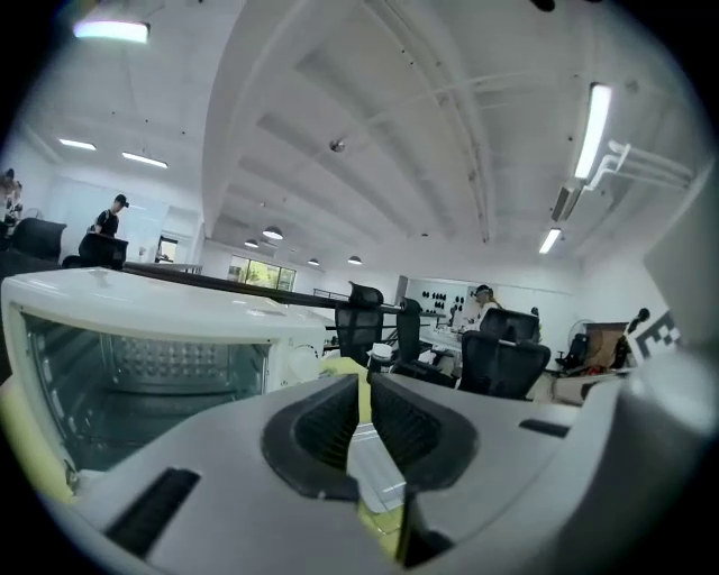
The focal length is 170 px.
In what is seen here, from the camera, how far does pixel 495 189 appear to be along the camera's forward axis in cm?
245.8

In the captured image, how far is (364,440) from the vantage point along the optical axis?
32.7 cm

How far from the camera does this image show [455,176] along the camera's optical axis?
8.806 ft

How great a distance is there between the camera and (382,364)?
0.63 meters

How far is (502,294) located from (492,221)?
207.5 centimetres

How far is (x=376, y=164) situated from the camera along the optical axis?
2.87 metres

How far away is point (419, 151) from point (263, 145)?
2.97 meters

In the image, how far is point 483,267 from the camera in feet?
14.59

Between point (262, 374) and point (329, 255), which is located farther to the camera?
point (329, 255)

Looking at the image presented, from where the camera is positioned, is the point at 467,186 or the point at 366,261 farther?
the point at 366,261

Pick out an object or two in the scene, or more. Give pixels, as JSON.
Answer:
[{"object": "oven", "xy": [147, 348]}]

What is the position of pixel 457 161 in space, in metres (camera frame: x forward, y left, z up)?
(2.292, -1.672, 2.258)

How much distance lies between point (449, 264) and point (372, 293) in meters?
4.73

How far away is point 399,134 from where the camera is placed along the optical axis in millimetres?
2123

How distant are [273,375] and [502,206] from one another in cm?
456.3

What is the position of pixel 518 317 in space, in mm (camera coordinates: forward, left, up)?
(710, -837, -142)

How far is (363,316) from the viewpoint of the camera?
4.207ft

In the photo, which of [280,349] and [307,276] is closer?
[280,349]
